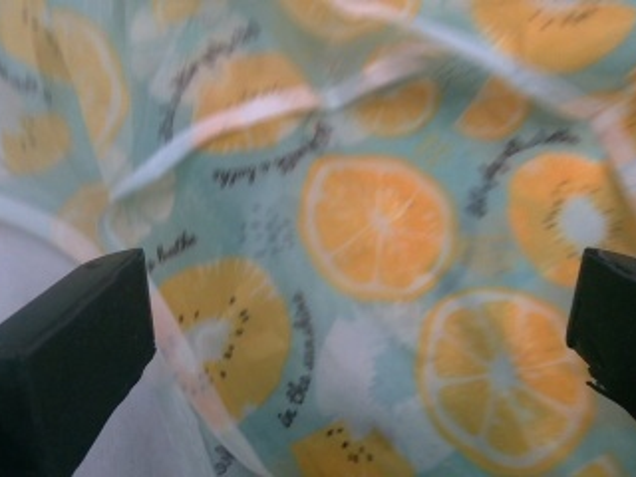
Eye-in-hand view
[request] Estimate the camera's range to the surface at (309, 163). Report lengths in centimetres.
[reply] 15.4 centimetres
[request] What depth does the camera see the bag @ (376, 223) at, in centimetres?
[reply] 14.5 centimetres
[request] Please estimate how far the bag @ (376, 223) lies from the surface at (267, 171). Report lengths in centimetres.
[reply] 4.3 centimetres
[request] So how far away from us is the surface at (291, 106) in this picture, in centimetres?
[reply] 16.1 centimetres
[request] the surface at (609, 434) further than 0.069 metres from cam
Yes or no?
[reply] yes
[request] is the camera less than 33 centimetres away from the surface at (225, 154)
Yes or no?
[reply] yes
